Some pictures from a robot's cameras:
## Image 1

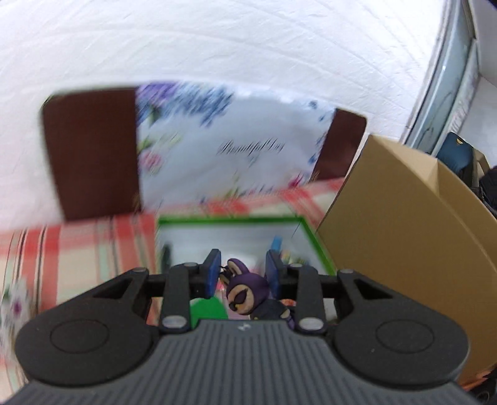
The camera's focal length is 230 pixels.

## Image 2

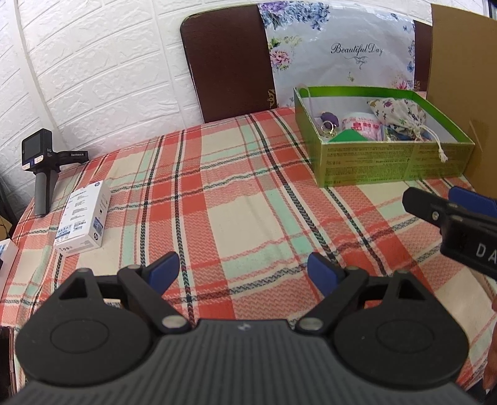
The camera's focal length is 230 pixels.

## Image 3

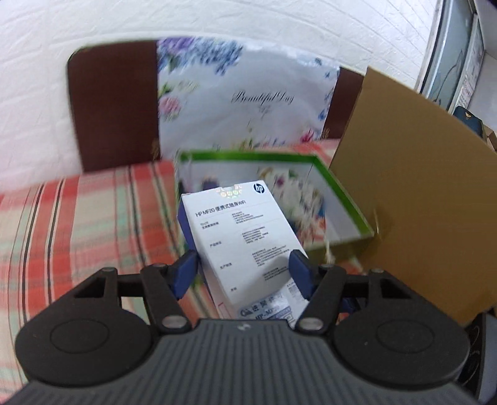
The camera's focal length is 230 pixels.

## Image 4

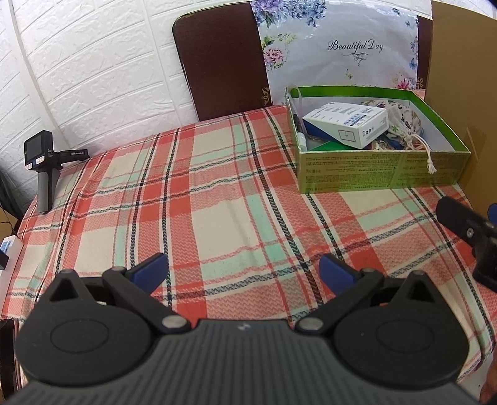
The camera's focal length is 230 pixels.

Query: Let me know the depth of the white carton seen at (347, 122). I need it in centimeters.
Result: 26.6 cm.
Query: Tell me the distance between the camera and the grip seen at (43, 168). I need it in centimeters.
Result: 37.1 cm.
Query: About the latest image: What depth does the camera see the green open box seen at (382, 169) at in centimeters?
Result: 25.2 cm.
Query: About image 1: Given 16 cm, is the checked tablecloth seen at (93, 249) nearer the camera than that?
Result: No.
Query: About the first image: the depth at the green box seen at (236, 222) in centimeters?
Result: 39.9 cm.
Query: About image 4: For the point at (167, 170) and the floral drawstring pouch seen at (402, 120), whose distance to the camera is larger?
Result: The point at (167, 170).
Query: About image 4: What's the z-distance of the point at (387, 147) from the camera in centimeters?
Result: 28.0 cm.
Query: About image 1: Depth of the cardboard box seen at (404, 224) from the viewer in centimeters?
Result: 23.5 cm.
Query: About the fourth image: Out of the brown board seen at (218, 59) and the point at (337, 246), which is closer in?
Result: The point at (337, 246).
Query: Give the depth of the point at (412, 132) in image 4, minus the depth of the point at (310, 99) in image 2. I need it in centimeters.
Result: -14.3 cm.
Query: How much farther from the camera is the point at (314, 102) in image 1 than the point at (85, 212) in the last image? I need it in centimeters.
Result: 15.5 cm.
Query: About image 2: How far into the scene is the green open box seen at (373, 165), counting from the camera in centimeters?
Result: 25.7 cm.
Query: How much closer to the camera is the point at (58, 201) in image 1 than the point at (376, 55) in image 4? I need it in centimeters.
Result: 9.3 cm.
